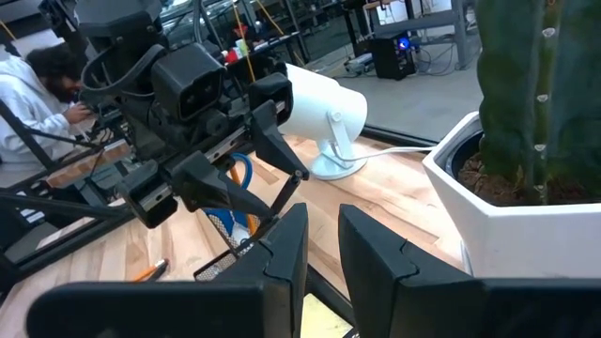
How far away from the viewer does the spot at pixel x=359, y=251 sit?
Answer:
3.3 in
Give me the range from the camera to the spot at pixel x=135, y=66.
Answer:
9.9 in
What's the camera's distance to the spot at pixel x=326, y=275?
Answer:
13.6 in
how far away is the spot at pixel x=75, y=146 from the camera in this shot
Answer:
65.0 in
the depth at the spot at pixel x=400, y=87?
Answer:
126.8 in
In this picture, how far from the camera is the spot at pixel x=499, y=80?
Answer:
6.9 in
